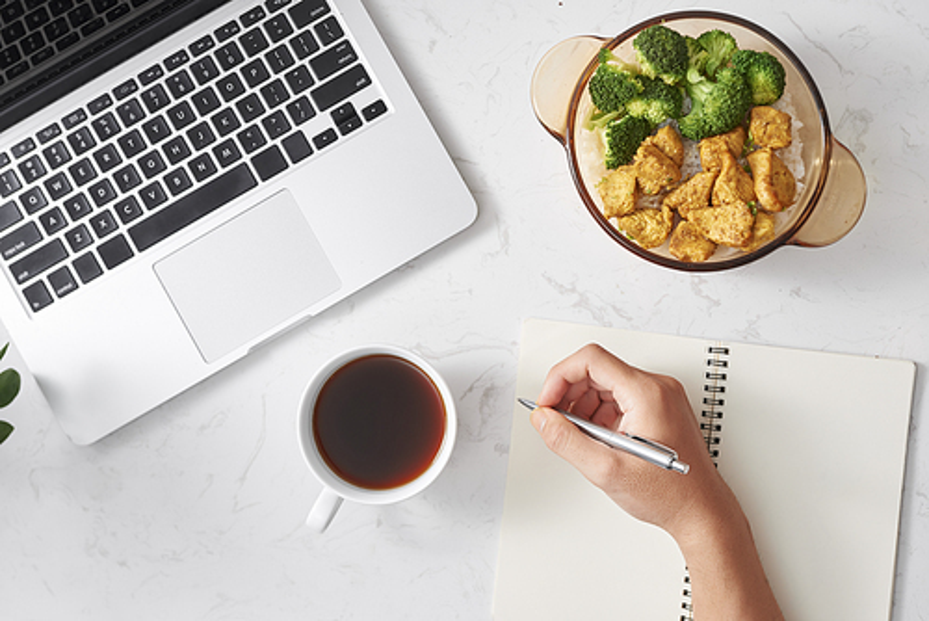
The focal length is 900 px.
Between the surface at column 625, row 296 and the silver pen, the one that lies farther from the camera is the surface at column 625, row 296.
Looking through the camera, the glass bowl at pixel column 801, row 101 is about 582 mm away.
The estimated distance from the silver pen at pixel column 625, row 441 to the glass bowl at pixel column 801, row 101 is 252 mm.
